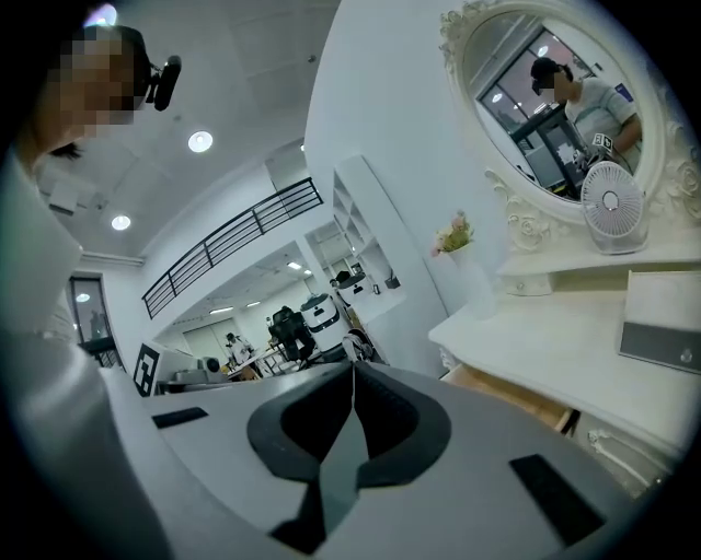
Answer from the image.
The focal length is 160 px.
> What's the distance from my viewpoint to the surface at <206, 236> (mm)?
Roughly 3190 millimeters.
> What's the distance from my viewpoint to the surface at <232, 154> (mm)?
Roughly 2788 millimeters.
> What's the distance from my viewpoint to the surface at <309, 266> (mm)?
Roughly 3246 millimeters.
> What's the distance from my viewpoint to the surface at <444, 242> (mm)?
Roughly 446 millimeters.
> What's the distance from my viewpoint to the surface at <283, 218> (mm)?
Roughly 3383 millimeters.
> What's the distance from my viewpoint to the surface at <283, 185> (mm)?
Roughly 3683 millimeters.
